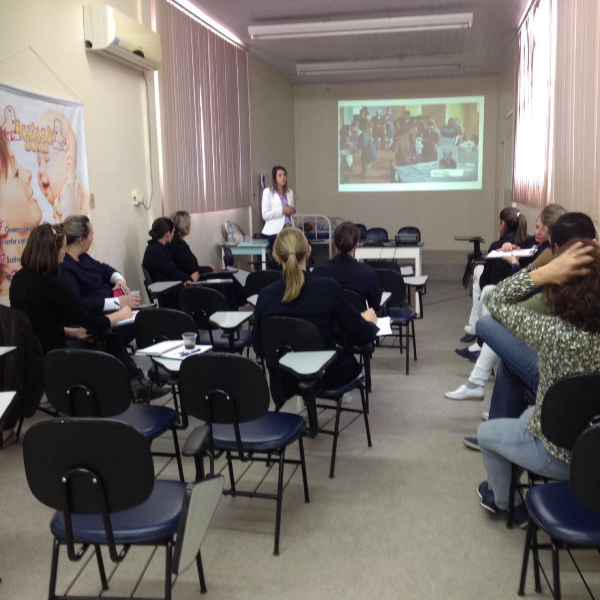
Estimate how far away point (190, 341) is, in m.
2.701
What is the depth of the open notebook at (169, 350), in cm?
265.8
